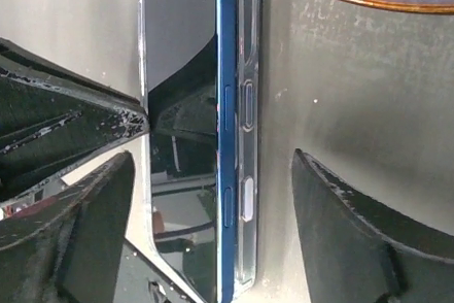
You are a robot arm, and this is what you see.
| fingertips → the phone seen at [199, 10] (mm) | 61 |
